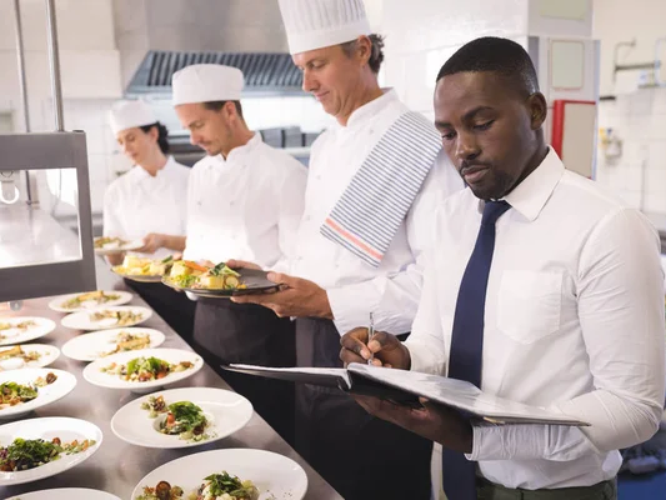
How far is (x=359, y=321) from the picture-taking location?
2.27 meters

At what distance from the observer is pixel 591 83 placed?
2.67 m

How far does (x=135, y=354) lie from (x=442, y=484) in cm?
114

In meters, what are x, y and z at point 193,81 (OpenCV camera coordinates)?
(-0.68, -0.81, 3.34)

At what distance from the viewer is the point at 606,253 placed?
4.22ft

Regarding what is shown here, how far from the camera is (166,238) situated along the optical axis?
3972 mm

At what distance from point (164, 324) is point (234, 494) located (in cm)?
156

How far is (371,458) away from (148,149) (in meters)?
2.95

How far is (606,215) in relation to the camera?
1.31 metres

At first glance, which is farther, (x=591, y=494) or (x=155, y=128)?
(x=155, y=128)

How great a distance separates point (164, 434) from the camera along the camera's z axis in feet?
5.64

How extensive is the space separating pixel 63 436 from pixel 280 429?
1801mm

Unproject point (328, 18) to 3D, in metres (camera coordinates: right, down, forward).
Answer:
(-0.02, -0.78, 2.31)

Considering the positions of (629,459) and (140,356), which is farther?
(629,459)

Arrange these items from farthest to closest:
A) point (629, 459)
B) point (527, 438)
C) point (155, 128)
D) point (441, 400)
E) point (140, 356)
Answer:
point (155, 128), point (629, 459), point (140, 356), point (527, 438), point (441, 400)

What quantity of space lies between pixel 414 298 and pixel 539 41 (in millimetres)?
1086

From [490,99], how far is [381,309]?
101 cm

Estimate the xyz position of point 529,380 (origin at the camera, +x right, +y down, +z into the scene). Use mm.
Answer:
(412, 274, 1429)

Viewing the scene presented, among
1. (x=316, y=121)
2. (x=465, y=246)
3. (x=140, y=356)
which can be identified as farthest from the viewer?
(x=316, y=121)

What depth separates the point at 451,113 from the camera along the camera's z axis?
1.40 m

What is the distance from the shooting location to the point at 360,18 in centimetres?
239

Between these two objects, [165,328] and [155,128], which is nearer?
[165,328]

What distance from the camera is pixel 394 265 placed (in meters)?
2.29
